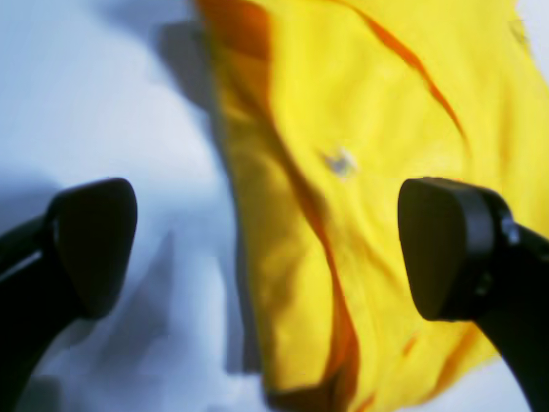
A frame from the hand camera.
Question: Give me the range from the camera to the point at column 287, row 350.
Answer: about 6.0 inches

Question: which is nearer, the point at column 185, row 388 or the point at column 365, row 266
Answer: the point at column 185, row 388

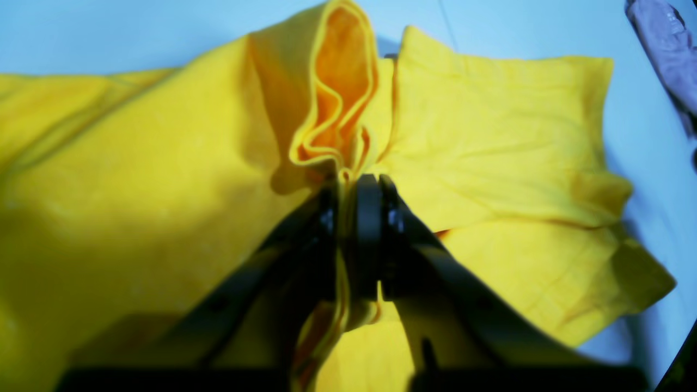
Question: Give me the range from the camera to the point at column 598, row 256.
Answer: about 9.0 inches

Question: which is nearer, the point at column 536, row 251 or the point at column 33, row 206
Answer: the point at column 33, row 206

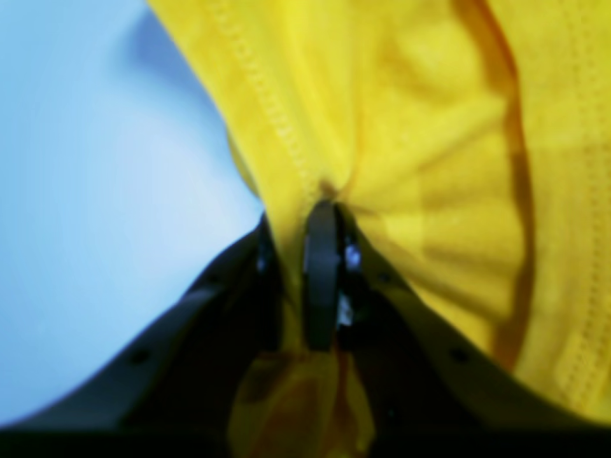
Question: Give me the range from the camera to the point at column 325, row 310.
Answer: about 3.6 inches

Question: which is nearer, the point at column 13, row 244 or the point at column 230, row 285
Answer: the point at column 230, row 285

